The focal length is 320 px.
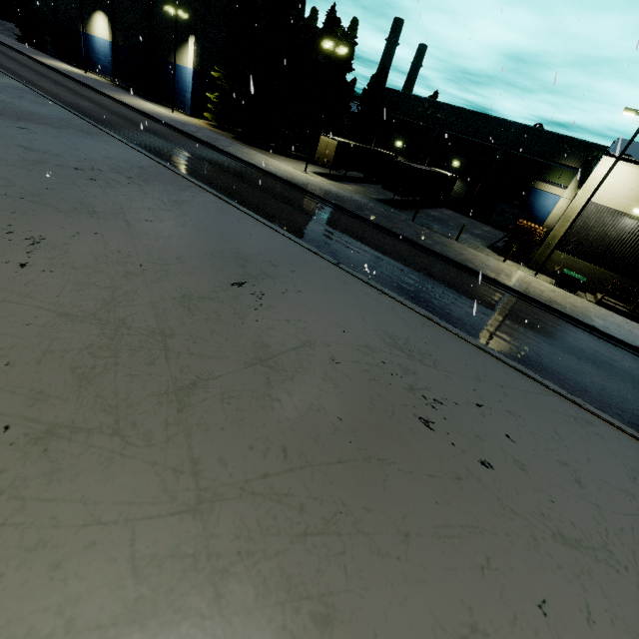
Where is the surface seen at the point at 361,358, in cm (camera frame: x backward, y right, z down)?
(-123, 16, 15)

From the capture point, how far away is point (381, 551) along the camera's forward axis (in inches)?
26.6

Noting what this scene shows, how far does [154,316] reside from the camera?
109 centimetres

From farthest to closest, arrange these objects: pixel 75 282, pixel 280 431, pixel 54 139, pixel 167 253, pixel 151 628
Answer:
pixel 54 139 → pixel 167 253 → pixel 75 282 → pixel 280 431 → pixel 151 628

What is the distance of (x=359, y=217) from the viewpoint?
21.9 m

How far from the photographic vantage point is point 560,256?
22844mm

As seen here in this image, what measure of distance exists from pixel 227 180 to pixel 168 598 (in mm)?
22916

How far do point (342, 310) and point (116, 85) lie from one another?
2635 inches

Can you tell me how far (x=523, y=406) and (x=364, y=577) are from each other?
0.98 metres

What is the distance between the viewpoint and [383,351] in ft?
4.29

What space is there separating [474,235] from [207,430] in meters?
33.2

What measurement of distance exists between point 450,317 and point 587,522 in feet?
41.5

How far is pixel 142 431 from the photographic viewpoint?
743 mm

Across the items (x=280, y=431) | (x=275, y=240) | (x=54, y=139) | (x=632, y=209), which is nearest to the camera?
(x=280, y=431)

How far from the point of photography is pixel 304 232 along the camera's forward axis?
1630 cm

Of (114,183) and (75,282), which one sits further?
(114,183)

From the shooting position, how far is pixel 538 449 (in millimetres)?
1084

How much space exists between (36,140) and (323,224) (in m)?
17.0

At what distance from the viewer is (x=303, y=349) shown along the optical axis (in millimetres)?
1168

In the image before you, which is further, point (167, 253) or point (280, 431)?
point (167, 253)

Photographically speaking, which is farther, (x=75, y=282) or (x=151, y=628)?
(x=75, y=282)

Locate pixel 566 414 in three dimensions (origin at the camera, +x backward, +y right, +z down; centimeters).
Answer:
(-131, 101, 39)

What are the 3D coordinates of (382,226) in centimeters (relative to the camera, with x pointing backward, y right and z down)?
(-2112, 419, -617)
